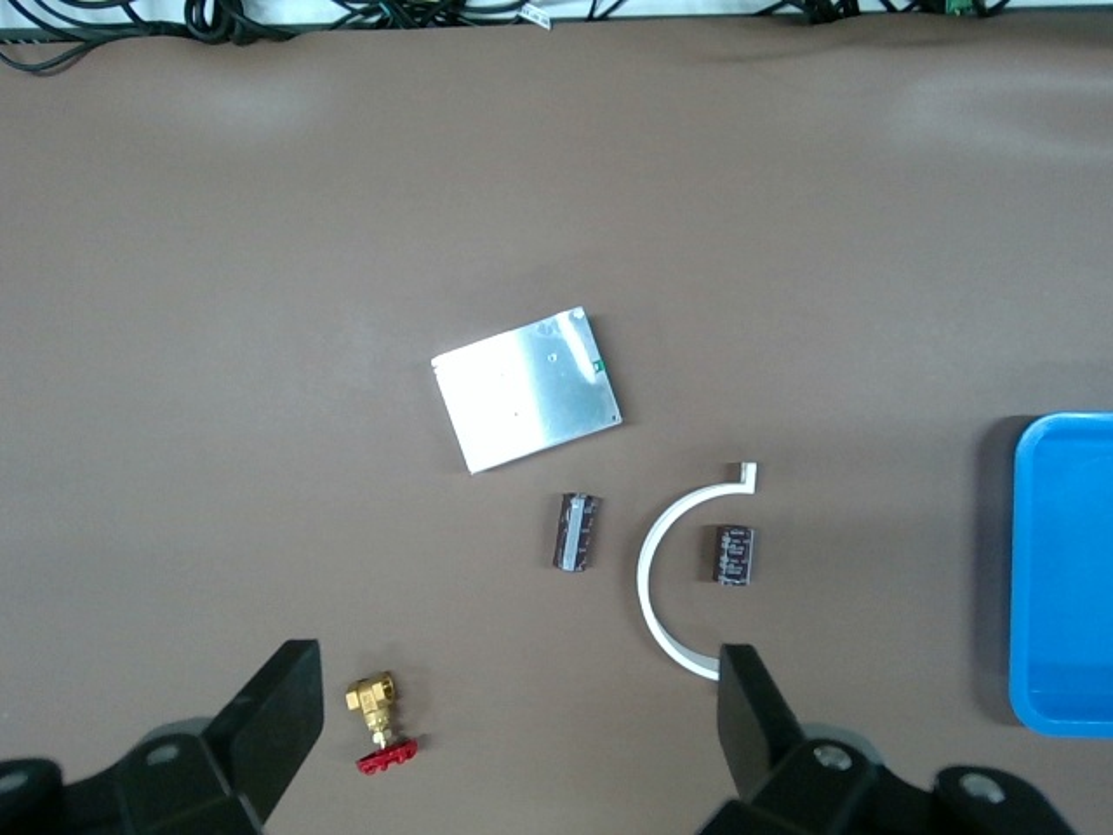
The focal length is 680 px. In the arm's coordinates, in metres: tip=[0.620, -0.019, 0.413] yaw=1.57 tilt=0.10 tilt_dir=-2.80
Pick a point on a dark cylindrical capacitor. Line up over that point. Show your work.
Dark cylindrical capacitor: pixel (578, 508)
Going straight down, the gripper lands at: (567, 504)
Error right in the picture ≈ 0.008 m
Error up in the picture ≈ -0.004 m
Picture right, in the arm's axes = (cos(yaw), sin(yaw)) = (cos(1.57), sin(1.57)) = (0.001, 1.000)
Picture up, in the arm's axes = (-sin(yaw), cos(yaw)) = (-1.000, 0.001)
Move = error right * picture right + error up * picture up = 0.008 * (0.001, 1.000) + (-0.004) * (-1.000, 0.001) = (0.004, 0.008) m
Goal = tip + move = (0.620, -0.019) + (0.004, 0.008) = (0.624, -0.011) m
Length of the move = sqrt(0.004^2 + 0.008^2) = 0.009 m
Lined up before the move (within 0.02 m)? 0.009 < 0.02, so yes
